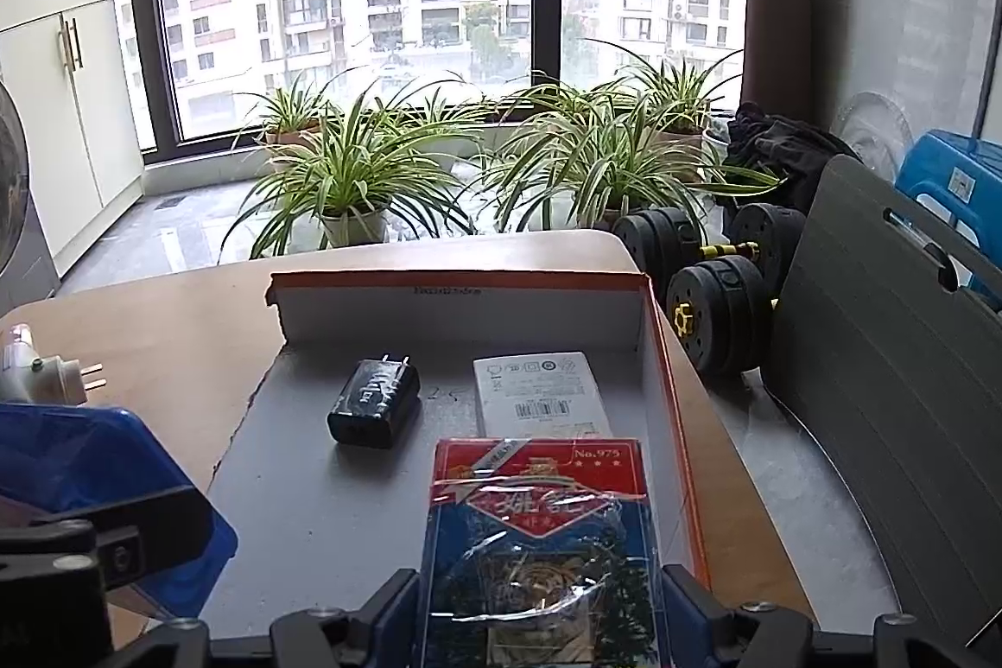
Determine whether the black charger or the open cardboard box is closer to the camera. -> black charger
Need to know how long the black charger is before moving on. Measure in mm. -> 53
I'd like to know the distance between the open cardboard box at pixel x=462, y=292 and the white carton at pixel x=537, y=390. Measure in mm. -> 92
